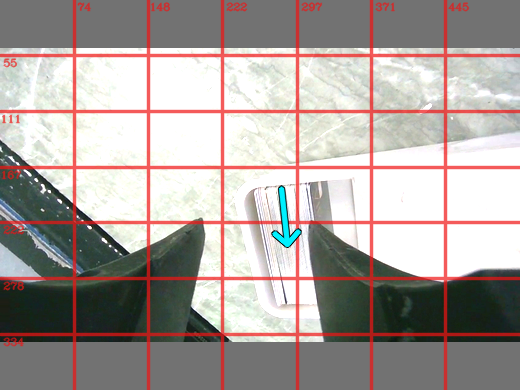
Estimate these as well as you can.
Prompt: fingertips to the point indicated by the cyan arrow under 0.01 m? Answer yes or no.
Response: no

